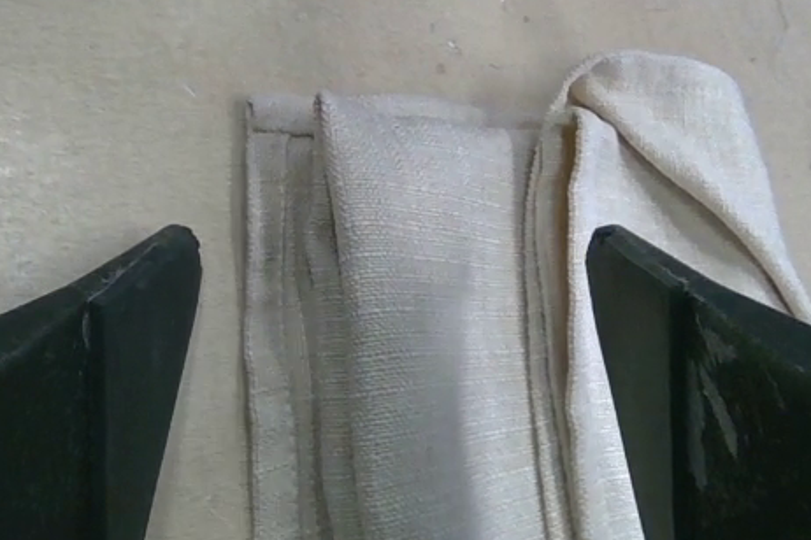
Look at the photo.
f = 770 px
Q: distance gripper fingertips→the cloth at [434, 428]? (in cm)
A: Approx. 4.0 centimetres.
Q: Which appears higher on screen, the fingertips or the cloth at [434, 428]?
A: The fingertips.
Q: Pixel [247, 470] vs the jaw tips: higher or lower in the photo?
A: Lower.
